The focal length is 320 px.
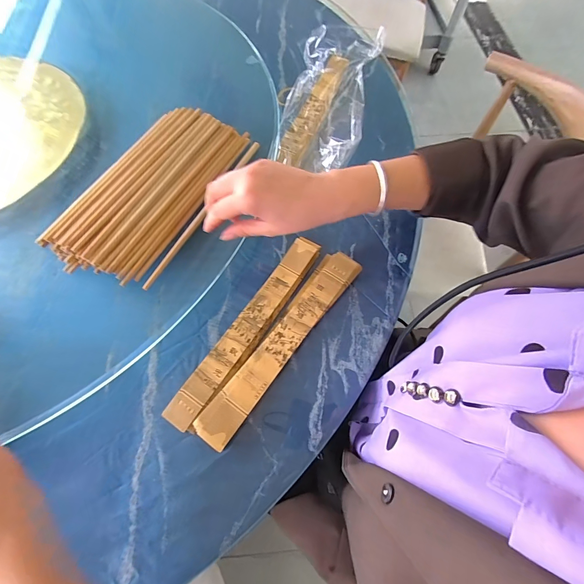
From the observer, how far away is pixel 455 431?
216 millimetres

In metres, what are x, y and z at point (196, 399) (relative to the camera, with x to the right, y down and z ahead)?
(-0.103, 0.117, 0.342)

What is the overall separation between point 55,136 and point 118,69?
0.159m

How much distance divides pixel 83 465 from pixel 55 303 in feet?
0.641

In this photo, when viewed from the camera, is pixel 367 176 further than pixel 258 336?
No

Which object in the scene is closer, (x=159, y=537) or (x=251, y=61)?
(x=159, y=537)

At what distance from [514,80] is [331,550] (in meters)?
0.987

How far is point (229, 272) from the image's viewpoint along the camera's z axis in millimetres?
417

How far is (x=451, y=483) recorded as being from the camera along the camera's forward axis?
0.609ft

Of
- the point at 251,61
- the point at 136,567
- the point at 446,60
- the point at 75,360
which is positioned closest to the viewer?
the point at 136,567

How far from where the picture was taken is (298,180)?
0.307 meters

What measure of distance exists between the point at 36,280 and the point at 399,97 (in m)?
0.642

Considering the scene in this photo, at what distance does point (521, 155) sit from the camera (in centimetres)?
31.9

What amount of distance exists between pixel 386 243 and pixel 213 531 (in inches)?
15.25

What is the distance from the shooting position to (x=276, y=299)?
391mm

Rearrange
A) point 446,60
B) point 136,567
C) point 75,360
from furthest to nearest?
point 446,60 → point 75,360 → point 136,567

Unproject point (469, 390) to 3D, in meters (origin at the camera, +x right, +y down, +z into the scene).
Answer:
(0.125, 0.069, 0.222)

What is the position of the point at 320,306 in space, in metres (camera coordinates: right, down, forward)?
(0.034, 0.017, 0.379)

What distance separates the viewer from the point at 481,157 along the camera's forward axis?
338 millimetres

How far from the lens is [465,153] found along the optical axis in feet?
1.125

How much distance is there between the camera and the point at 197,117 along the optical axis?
0.450m

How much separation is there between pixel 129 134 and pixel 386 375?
1.697 feet

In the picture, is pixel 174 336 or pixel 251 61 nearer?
pixel 174 336
